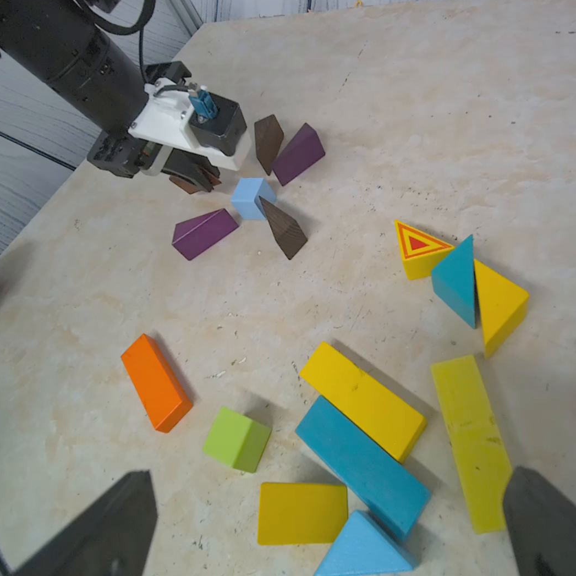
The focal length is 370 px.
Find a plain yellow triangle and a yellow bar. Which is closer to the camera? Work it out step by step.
Plain yellow triangle: at (503, 298), depth ≈ 23.3 cm
Yellow bar: at (484, 468), depth ≈ 20.4 cm
Comparison: 20.4 < 23.3
Closer: yellow bar
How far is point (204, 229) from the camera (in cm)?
37.4
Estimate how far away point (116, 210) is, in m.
0.481
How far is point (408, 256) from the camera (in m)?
0.271
